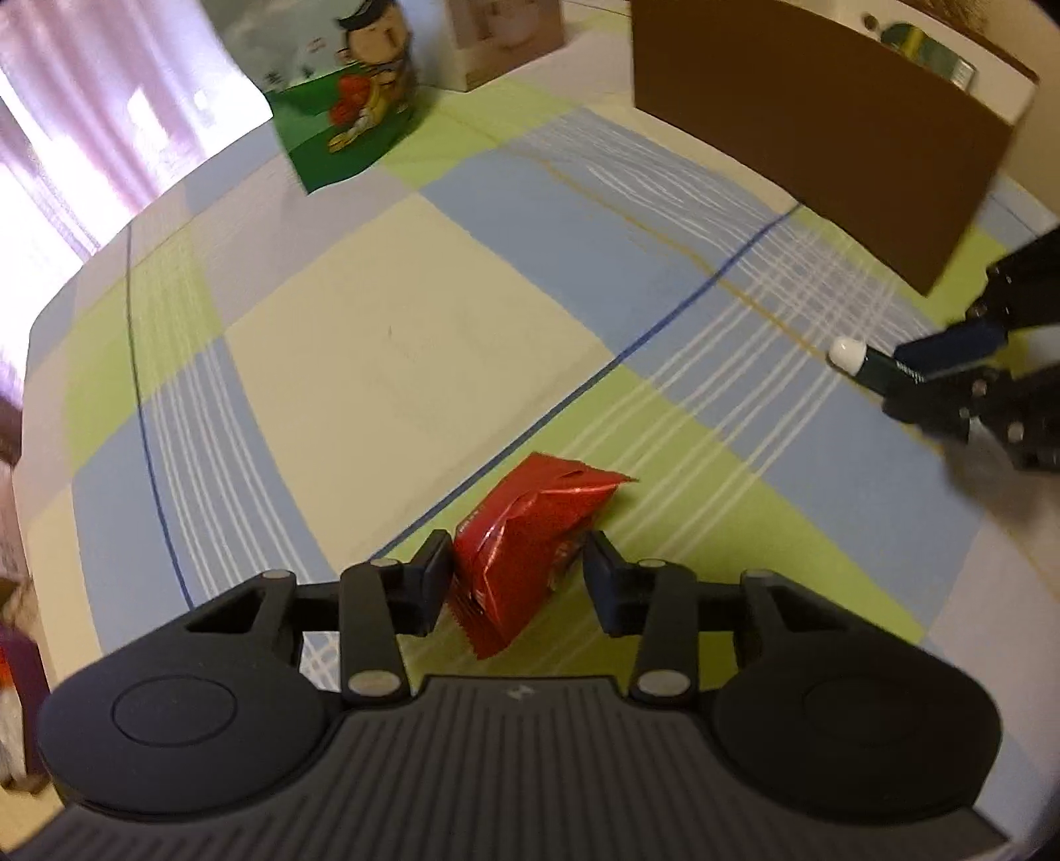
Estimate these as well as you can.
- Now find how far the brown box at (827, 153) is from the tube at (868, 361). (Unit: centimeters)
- 12.3 centimeters
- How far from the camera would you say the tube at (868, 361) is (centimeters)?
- 17.1 centimeters
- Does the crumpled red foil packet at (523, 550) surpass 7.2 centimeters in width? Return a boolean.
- false
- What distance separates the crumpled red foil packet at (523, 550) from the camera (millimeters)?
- 133 millimeters
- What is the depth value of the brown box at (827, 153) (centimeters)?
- 19.9 centimeters
